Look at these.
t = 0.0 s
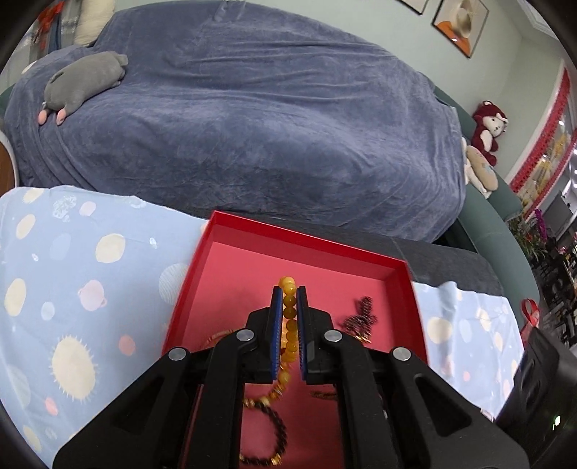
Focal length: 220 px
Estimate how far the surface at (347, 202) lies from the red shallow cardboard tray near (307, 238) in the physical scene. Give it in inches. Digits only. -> 23.9
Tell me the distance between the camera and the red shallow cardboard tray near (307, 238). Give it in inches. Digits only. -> 9.4
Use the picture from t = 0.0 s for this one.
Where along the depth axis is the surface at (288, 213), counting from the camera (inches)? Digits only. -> 32.2
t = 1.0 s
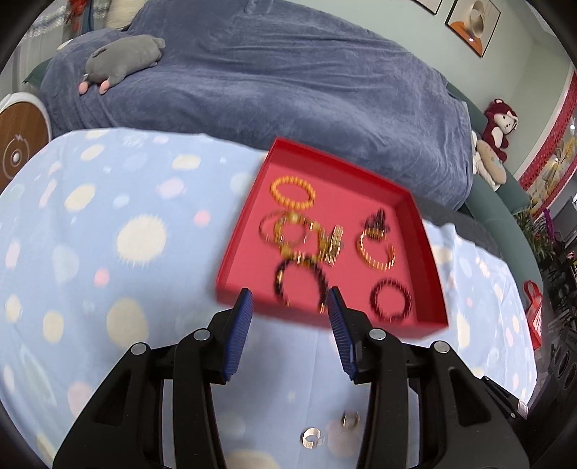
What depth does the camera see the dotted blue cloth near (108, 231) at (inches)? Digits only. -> 7.6
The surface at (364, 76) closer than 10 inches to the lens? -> no
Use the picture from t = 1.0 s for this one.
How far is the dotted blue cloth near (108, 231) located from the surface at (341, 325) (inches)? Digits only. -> 10.0
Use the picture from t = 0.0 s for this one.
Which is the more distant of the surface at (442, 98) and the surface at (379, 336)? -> surface at (442, 98)
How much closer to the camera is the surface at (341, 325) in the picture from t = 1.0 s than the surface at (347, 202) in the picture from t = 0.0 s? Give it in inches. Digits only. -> 27.9
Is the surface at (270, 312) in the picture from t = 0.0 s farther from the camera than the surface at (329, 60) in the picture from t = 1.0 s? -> no
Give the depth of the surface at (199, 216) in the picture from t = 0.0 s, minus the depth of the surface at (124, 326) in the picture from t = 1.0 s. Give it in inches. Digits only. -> 5.3
